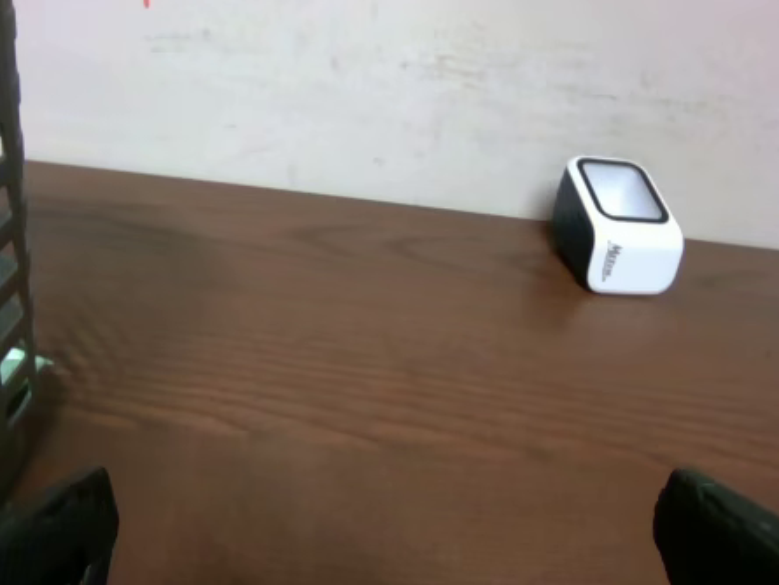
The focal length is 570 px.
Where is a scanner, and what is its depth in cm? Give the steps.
Position in the image: (618, 228)
Opposite edges: (550, 222), (679, 229)
Size in pixels = √((679 − 550)² + (229 − 222)²) = 129 px
Physical size ≈ 11.8 cm
Depth = focal length × physical size / size in pixels = 570 × 11.8 / 129 = 52.1 cm
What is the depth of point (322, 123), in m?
0.56
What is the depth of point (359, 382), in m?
0.36
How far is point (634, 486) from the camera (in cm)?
31.9
